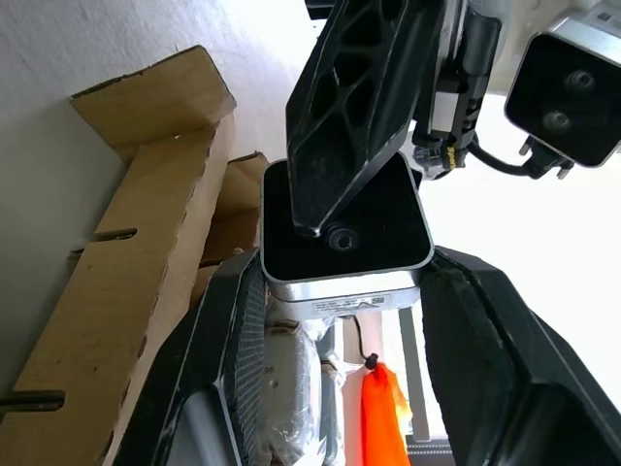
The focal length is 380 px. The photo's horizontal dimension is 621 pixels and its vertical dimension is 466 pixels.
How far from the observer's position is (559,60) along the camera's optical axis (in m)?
0.125

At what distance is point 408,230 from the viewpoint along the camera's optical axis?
0.302ft

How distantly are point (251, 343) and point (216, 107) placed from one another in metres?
0.079

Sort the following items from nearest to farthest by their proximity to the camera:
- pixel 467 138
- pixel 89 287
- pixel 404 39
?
pixel 404 39
pixel 89 287
pixel 467 138

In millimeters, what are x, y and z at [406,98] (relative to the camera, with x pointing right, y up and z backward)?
(19, 26, -74)

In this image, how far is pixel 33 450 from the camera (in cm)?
7.9

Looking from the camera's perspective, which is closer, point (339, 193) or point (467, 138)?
point (339, 193)

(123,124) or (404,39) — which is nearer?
(404,39)

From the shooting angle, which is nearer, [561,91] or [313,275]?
[313,275]

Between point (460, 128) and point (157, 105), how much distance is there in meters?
0.102

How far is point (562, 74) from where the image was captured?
0.126 meters

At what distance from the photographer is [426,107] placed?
0.124 metres

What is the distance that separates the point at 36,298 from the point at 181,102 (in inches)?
2.76

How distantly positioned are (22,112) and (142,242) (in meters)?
0.049

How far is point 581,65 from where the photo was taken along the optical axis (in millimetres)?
122

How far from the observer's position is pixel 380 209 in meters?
0.097

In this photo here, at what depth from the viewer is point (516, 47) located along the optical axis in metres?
0.133

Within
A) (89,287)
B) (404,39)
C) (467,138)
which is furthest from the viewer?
(467,138)

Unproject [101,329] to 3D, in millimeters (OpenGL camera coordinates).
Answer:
(-50, -24, -94)

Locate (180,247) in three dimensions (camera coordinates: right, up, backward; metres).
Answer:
(-0.035, -0.004, -0.108)

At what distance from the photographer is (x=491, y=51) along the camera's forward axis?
0.120 m

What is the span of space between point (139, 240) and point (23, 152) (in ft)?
0.127
